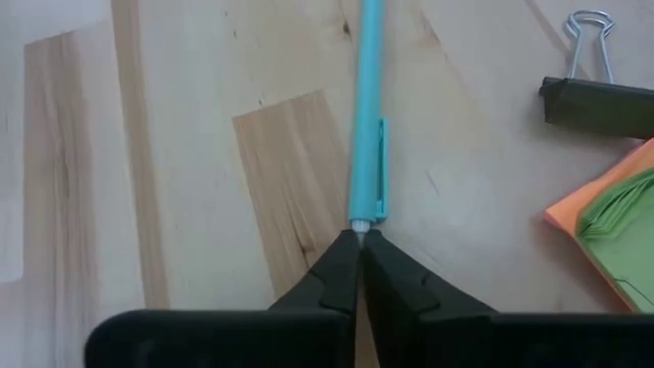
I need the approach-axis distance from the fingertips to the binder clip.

1.2 cm

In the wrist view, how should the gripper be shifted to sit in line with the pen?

right by 0.4 cm, up by 1.8 cm

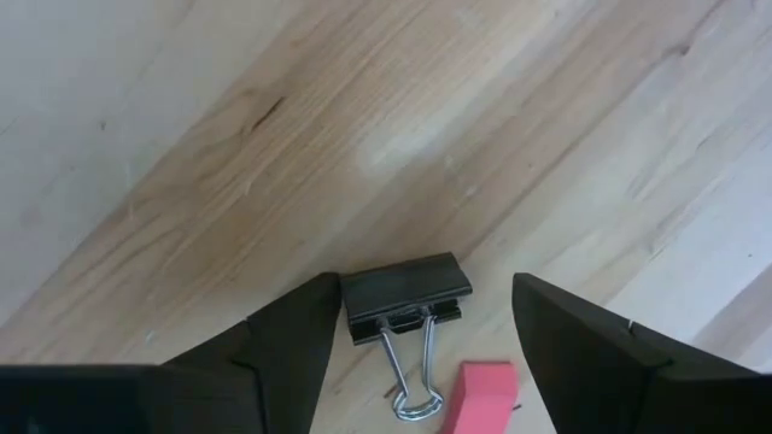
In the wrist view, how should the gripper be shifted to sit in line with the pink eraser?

right by 1.6 cm, down by 2.9 cm

